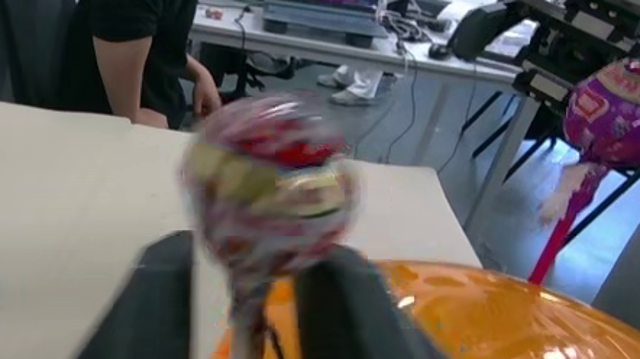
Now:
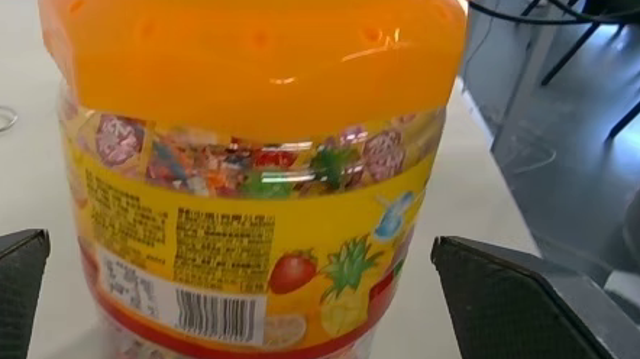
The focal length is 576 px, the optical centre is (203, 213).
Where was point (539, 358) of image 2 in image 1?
on the gripper
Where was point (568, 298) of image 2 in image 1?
on the gripper
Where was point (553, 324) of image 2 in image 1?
on the gripper
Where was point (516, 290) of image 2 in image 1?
on the gripper
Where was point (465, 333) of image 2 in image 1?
on the gripper
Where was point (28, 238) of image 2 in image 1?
on the gripper
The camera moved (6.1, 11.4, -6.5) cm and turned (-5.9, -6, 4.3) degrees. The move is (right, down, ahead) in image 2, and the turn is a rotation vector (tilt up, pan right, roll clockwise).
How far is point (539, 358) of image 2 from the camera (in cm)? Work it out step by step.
Match in image 1: it moves with the camera, so can't triangulate
Depth ≈ 7.1 cm
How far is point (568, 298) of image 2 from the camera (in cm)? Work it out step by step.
Match in image 1: it moves with the camera, so can't triangulate
Depth ≈ 6.8 cm
